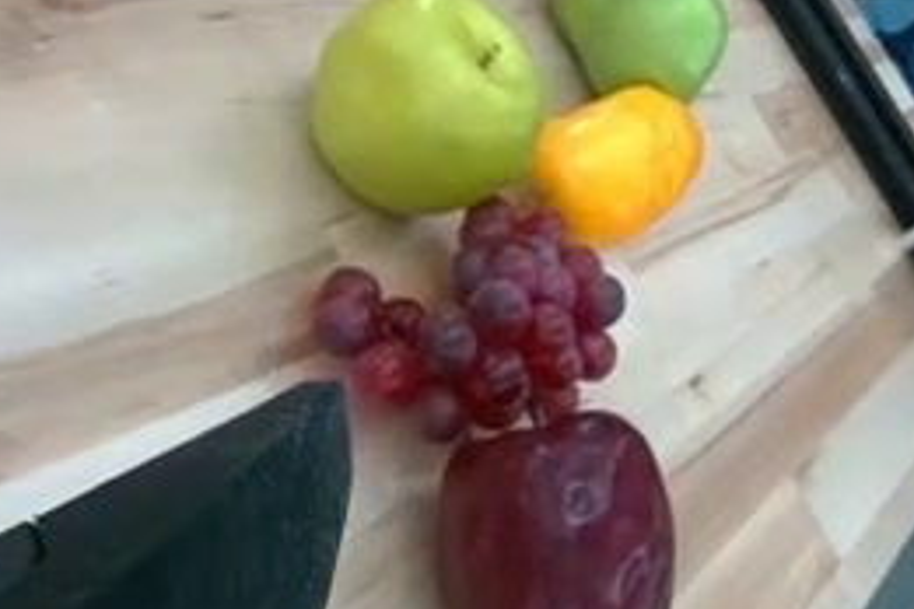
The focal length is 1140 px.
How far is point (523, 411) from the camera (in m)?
0.34
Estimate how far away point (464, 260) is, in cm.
36.9
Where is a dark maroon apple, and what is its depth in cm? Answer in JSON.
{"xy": [551, 498], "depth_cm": 30.3}
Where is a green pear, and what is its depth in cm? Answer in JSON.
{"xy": [635, 12], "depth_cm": 51.7}
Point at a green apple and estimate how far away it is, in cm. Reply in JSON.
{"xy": [425, 78], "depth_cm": 36.0}
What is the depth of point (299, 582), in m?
0.09
